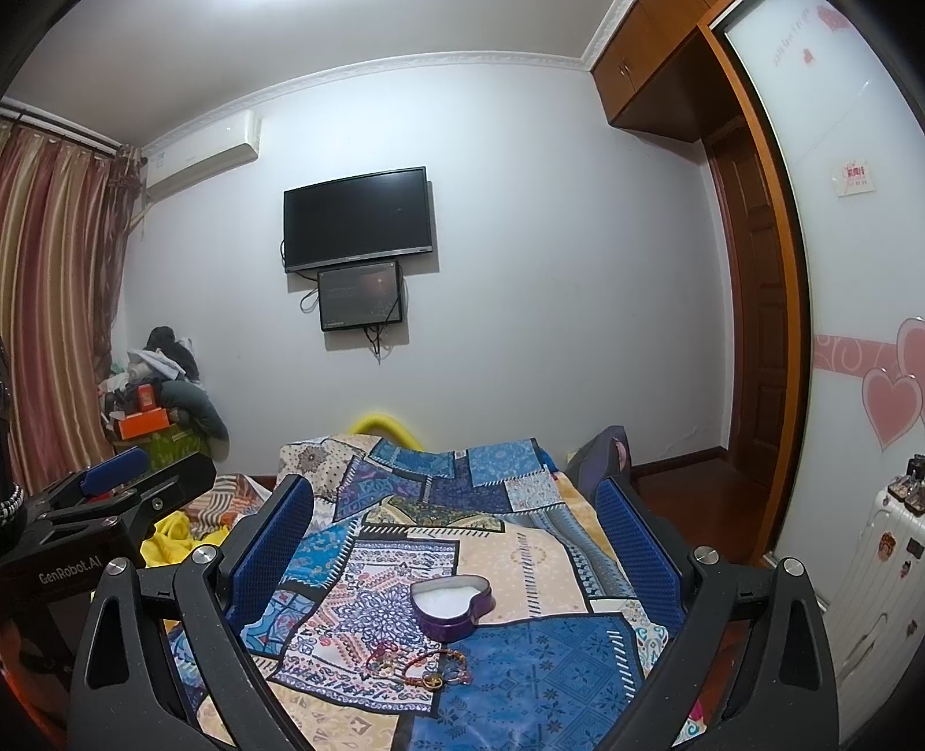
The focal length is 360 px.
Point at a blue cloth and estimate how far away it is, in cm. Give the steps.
Position in the image: (496, 463)
Opposite edges: (470, 468), (536, 455)
Size in pixels = sqrt((536 - 470)^2 + (468 - 455)^2) = 67 px
Physical size ≈ 18.8 cm
Depth = focal length * physical size / size in pixels = 360 * 18.8 / 67 = 101.0 cm
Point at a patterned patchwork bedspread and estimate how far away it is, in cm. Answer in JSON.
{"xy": [566, 647], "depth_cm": 27.5}
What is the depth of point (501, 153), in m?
1.53
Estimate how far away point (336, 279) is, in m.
1.55
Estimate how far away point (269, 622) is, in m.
0.30
